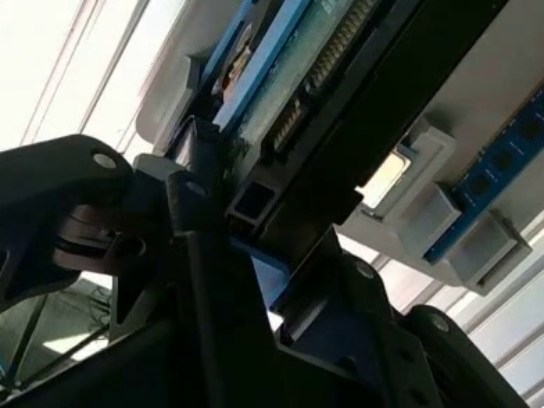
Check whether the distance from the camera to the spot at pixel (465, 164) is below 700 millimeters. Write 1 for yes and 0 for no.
1
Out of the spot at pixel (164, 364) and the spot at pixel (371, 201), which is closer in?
the spot at pixel (164, 364)
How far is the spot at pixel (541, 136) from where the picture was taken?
~255 millimeters
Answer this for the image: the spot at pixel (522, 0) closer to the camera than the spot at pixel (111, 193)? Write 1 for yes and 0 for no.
0
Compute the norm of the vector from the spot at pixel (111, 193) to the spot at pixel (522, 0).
~212 millimeters
